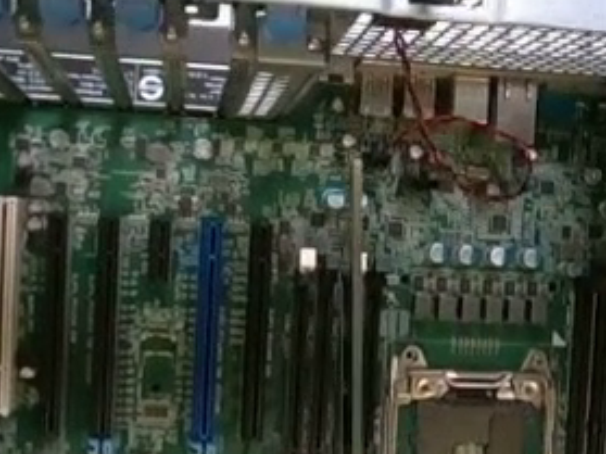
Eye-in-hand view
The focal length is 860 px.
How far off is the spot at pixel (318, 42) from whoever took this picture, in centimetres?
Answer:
25.3 cm
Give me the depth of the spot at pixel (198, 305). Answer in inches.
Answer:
13.9 in
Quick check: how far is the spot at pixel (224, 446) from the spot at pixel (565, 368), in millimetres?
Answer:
154 mm
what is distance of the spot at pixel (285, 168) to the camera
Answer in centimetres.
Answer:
36.1 cm
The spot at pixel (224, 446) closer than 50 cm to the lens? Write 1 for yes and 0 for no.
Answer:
1
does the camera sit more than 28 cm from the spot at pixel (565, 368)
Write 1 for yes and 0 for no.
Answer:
1
